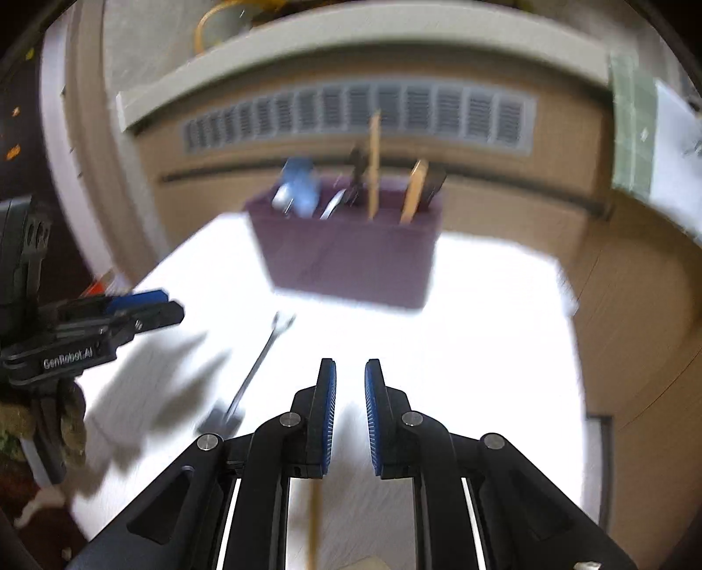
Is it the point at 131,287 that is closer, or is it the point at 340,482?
the point at 340,482

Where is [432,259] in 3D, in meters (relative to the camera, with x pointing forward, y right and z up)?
(0.222, 0.072, 0.032)

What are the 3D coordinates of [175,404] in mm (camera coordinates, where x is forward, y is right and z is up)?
(202, -164, -101)

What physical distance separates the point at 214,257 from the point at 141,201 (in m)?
0.391

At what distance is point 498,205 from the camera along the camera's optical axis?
304mm

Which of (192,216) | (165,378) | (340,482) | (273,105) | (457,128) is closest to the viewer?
(340,482)

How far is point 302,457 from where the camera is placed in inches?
2.64

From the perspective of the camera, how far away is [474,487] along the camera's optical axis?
5.7 cm

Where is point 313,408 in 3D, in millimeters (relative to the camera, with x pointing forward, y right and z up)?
(84, -12, -37)

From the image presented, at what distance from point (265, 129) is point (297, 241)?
24.1cm

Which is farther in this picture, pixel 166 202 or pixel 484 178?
pixel 166 202

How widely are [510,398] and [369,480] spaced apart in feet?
0.428

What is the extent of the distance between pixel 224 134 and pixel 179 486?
485 millimetres

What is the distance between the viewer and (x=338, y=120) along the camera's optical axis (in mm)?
303

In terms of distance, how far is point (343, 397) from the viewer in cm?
20.7

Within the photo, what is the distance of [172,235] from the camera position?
60.1cm

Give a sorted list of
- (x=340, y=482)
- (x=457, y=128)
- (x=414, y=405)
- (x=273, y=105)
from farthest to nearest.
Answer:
(x=273, y=105) > (x=457, y=128) > (x=414, y=405) > (x=340, y=482)

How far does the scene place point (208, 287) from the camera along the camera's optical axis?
1.061ft

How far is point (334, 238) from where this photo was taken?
0.228 metres

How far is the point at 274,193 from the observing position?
0.913 ft

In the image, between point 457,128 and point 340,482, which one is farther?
point 457,128

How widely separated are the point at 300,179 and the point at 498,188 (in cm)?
24.8

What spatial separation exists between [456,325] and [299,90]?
357 mm
